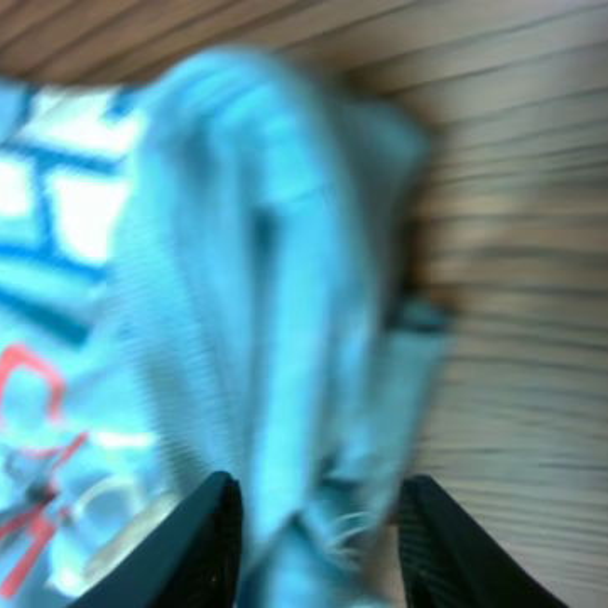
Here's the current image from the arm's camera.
Tell me how to nudge the arm so it's aiming right at the blue fabric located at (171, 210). 3.4 centimetres to the left; 3.8 centimetres up
How far in the gripper's pointing direction does the blue fabric lie beyond the fingertips? 5.1 centimetres
